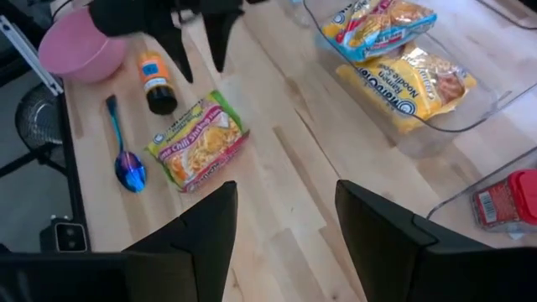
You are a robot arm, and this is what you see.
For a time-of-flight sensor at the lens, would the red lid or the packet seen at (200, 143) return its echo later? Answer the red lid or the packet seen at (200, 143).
The packet.

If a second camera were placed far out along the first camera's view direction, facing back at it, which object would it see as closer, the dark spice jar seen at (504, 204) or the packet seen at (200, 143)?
The packet.

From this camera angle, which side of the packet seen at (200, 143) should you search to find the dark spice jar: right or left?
Right.

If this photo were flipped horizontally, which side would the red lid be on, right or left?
Left.

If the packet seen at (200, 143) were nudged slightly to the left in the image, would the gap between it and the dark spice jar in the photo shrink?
No.

